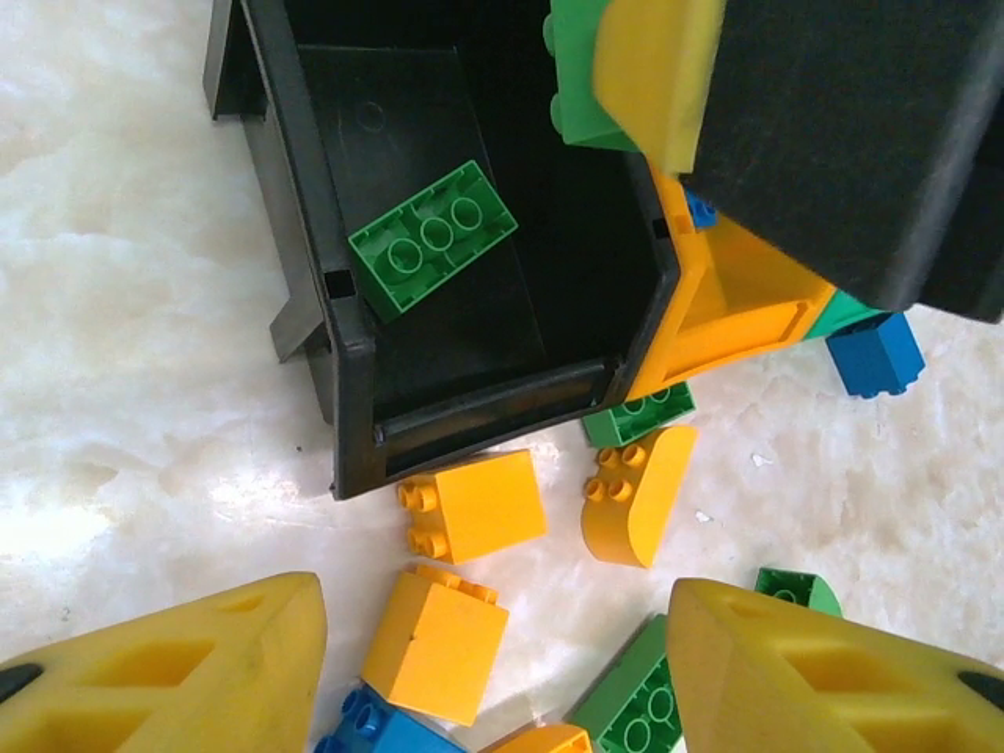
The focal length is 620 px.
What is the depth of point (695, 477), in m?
0.305
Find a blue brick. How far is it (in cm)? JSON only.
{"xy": [876, 353], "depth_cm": 35.2}
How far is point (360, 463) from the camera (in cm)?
17.9
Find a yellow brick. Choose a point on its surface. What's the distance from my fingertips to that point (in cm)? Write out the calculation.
Where the fingertips would meet: at (497, 606), depth ≈ 9.4 cm
Yellow brick: at (436, 639), depth ≈ 19.9 cm
Ahead = object depth − fingertip depth = 19.9 − 9.4 = 10.5 cm
Right of the fingertips ≈ -1.9 cm
Down from the fingertips ≈ 4.9 cm
Straight-line distance = √(ahead² + right² + down²) = √(10.5² + (-1.9)² + 4.9²) = 11.7 cm
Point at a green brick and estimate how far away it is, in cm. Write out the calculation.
Pixel: (433, 236)
Edges: (403, 204), (451, 276)
Apparent size = √((451 − 403)² + (276 − 204)²) = 87 px
Real size ≈ 3.1 cm
Depth = focal length × real size ÷ apparent size = 620 × 3.1 ÷ 87 = 22.1 cm
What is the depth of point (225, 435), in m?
0.208
